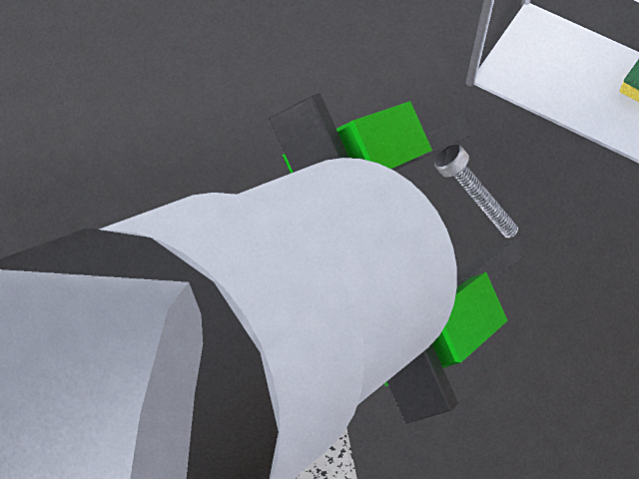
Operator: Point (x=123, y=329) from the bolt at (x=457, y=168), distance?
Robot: about 24.4 cm
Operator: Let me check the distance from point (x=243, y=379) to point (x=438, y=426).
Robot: about 113.3 cm
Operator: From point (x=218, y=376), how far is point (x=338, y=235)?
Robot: about 6.9 cm
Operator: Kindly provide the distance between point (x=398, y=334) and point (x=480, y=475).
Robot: about 105.4 cm
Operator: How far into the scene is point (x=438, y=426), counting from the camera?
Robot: about 130.2 cm
